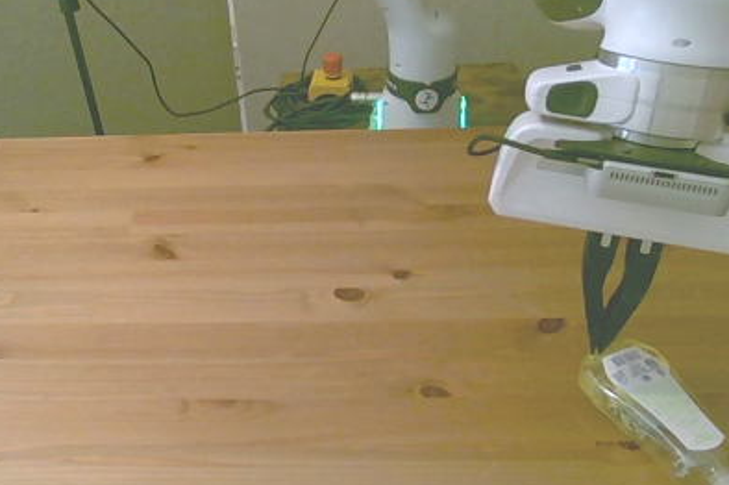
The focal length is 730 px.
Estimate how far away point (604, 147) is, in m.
0.497
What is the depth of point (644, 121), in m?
0.464
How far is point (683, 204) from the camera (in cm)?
49.5
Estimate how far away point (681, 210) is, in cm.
49.6
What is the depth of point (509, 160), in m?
0.512
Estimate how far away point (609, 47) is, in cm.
47.7
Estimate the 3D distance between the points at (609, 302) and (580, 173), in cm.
10.8
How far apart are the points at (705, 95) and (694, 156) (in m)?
0.050
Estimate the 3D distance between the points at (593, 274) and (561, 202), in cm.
6.2
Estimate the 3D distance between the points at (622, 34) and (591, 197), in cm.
11.3
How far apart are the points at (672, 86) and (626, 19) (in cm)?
5.2
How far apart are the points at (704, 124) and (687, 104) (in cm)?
1.9
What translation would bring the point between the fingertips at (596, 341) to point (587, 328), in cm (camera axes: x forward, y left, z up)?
-1.3, 1.2, 1.2
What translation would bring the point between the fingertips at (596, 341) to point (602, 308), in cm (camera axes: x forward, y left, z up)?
-2.0, 0.4, 2.9
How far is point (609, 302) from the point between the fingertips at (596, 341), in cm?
3.5
